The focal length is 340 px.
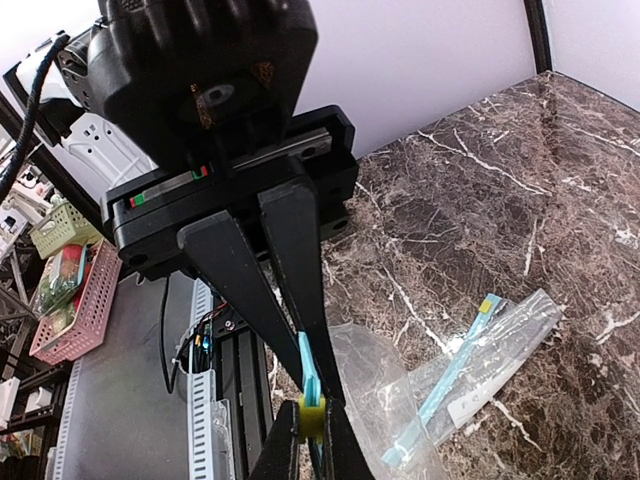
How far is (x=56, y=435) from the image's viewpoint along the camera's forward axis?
1.561 ft

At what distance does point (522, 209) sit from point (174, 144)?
1.413 feet

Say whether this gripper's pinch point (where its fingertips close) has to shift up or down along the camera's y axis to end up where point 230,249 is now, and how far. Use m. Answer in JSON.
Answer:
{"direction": "up", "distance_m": 0.049}

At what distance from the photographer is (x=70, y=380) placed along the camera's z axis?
0.569m

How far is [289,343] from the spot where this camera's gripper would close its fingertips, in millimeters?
24

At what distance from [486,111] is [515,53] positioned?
20.1 cm

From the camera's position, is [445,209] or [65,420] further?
[65,420]

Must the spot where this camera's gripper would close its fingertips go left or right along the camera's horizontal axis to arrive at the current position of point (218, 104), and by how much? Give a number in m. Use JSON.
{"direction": "left", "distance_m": 0.017}

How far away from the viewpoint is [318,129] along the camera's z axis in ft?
0.417

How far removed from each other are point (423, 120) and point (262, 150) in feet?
1.980

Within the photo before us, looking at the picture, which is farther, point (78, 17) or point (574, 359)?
point (78, 17)

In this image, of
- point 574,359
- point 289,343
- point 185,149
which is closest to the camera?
point 185,149

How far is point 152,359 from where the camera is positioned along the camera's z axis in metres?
0.501

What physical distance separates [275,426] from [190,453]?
380 mm

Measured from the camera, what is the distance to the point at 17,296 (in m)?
2.484

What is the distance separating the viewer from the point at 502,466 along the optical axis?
216mm

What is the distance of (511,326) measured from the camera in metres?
0.288

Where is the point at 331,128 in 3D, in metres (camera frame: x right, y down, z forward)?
(0.008, -0.044, 0.129)

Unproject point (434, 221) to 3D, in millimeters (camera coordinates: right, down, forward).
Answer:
(165, -26, 436)

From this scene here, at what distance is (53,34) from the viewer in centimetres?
38.3

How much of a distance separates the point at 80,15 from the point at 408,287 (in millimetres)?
639

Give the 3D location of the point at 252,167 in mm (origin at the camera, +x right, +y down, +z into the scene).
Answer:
(-20, -25, 113)

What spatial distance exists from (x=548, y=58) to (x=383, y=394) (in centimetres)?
74.9

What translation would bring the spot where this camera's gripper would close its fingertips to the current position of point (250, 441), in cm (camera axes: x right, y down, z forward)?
(-6.9, 17.6, 24.7)

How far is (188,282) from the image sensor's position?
59.7 centimetres

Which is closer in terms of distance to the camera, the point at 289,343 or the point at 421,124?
the point at 289,343

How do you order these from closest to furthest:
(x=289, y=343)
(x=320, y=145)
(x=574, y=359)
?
(x=289, y=343)
(x=320, y=145)
(x=574, y=359)
